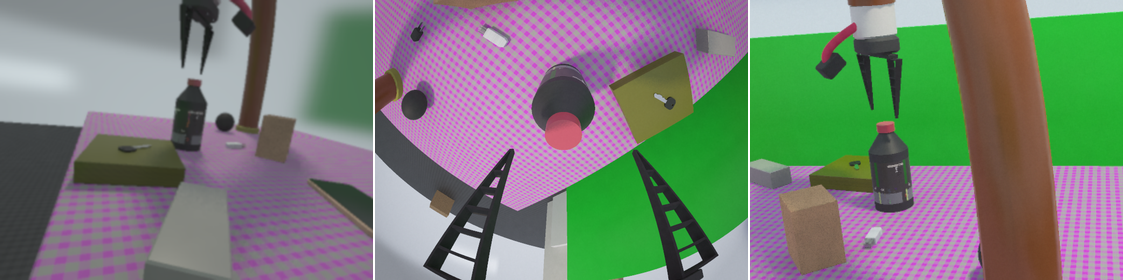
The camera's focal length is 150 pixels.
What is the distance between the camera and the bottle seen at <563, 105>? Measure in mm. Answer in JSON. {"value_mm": 127}
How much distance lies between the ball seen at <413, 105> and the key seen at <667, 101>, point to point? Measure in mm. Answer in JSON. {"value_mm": 479}
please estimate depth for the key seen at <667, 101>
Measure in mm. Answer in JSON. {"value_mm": 215}
